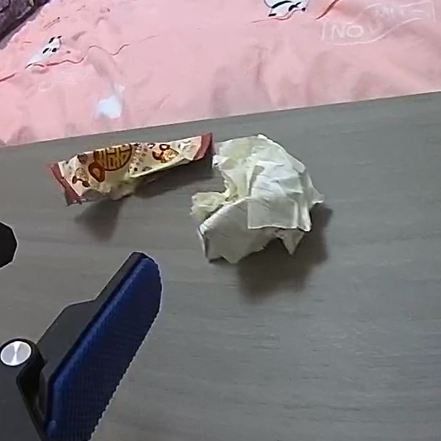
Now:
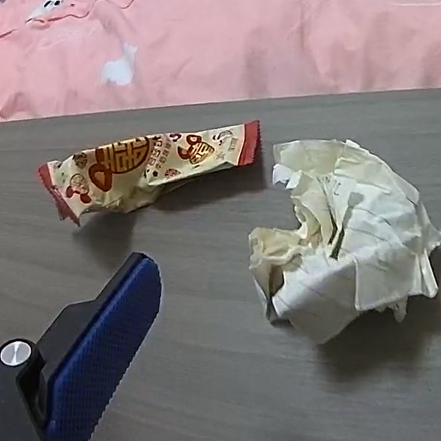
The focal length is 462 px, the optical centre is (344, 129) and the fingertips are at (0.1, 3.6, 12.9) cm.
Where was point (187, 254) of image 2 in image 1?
[157, 223]
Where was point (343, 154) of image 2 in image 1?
[256, 143]
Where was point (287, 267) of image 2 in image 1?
[214, 212]
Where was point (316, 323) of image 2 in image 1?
[227, 243]
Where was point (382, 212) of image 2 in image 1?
[274, 176]
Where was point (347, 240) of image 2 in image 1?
[251, 194]
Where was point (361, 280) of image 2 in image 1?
[251, 211]
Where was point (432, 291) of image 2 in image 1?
[307, 227]
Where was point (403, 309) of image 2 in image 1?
[292, 243]
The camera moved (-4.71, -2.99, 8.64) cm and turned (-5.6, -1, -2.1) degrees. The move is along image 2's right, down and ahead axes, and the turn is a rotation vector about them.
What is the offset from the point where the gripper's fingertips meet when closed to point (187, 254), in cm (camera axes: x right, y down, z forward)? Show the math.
In image 1: (157, 223)
Lens distortion: significant, but it mostly cancels in the depth
With the camera's turn undone = (157, 223) rotated by (5.6, 1, 2.1) degrees = (166, 170)
Shift in y = 170 - 254 = -84 px
Pixels from centre = 170 - 129 = 41 px
Depth = (focal length × move down - pixels from centre × move ahead) / shift = (462 × (-2.99) - 41 × 8.64) / (-84) = (-1381.38 - 354.24) / (-84) = -1735.62 / (-84) = 20.7 cm
Right of the camera ≈ -7.5 cm
Down from the camera ≈ 6.0 cm
From the fingertips = (right, down, depth) - fingertips = (-7.5, 6.0, 20.7) - (0.1, 3.6, 12.9) = (-7.6, 2.4, 7.8) cm
Between the fingers? no
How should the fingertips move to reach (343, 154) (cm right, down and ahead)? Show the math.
In image 1: (256, 143)
Lens distortion: small
With the camera's turn undone = (256, 143) rotated by (5.6, 1, 2.1) degrees = (265, 95)
Shift in x = 265 - 343 = -78 px
Pixels from centre = 265 - 344 = -79 px
Depth = (focal length × move right - pixels from centre × move ahead) / shift = (462 × (-4.71) - (-79) × 8.64) / (-78) = (-2176.02 - (-682.56)) / (-78) = -1493.46 / (-78) = 19.1 cm
Right of the camera = (x - centre x) × depth / focal length = (343 - 344) × 19.1 / 462 = 0.0 cm
Down from the camera = (y - centre y) × depth / focal length = (154 - 129) × 19.1 / 462 = 1.0 cm
From the fingertips = (right, down, depth) - fingertips = (0.0, 1.0, 19.1) - (0.1, 3.6, 12.9) = (-0.1, -2.6, 6.2) cm
Between the fingers? no
